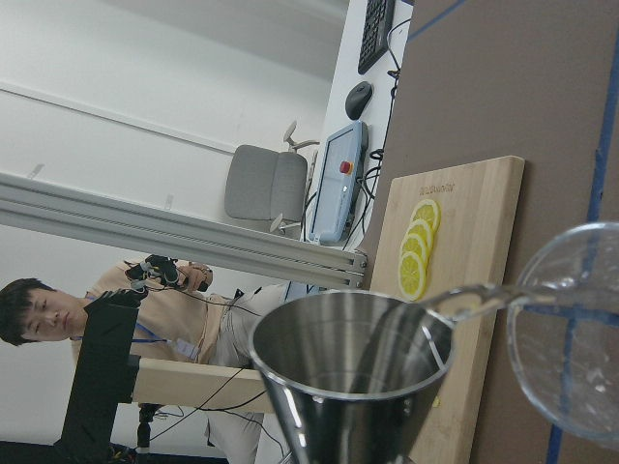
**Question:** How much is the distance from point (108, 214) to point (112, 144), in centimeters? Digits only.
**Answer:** 200

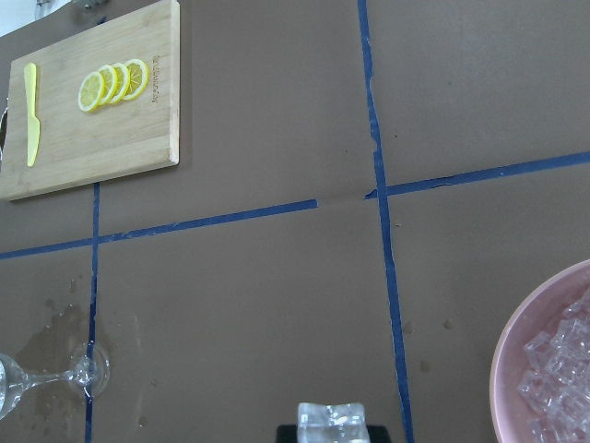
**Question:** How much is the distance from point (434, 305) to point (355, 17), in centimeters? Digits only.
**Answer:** 33

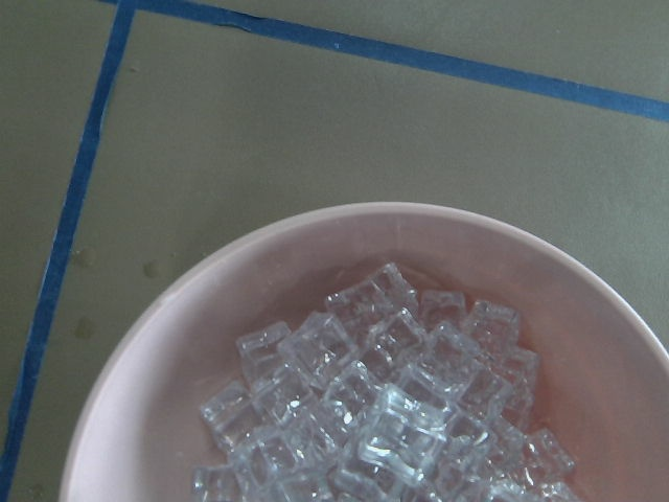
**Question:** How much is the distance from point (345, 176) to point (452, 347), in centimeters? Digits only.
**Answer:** 10

